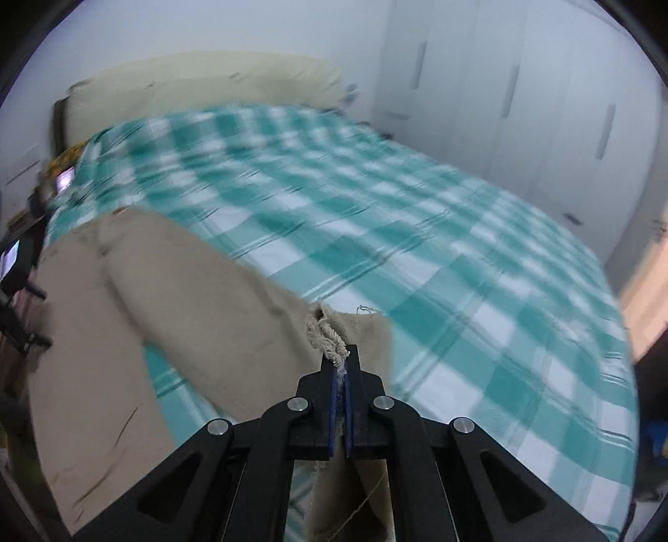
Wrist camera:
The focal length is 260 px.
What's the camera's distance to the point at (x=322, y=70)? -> 1.19 m
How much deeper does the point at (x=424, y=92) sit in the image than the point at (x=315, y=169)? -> 0.73 m
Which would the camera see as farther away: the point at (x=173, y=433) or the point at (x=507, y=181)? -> the point at (x=507, y=181)
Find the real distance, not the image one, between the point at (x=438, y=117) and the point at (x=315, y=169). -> 1.50 m
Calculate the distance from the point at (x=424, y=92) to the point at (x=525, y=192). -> 1.11 m
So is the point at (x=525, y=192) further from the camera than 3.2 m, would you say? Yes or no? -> no
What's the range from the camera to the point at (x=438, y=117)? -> 1.59 m
